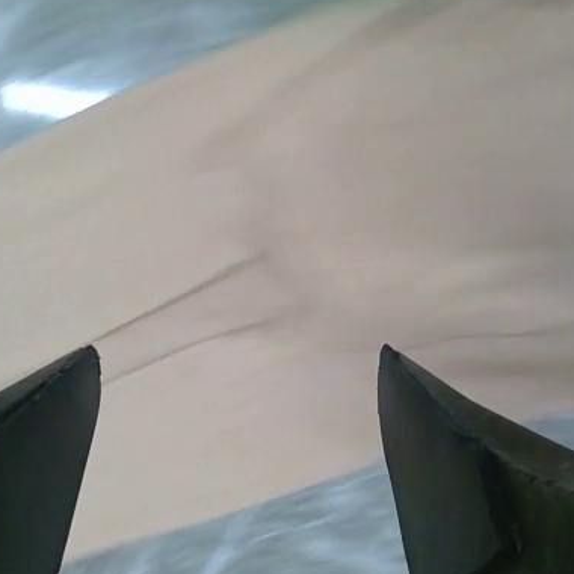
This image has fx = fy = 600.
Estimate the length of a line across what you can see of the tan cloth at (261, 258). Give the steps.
Physical size ≈ 22.9 cm
Edge pixels: (207, 61), (321, 477)
Size in the image = √((321 − 207)² + (477 − 61)²) = 431 px
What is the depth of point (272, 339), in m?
0.318
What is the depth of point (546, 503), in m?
0.061
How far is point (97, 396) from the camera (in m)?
0.146
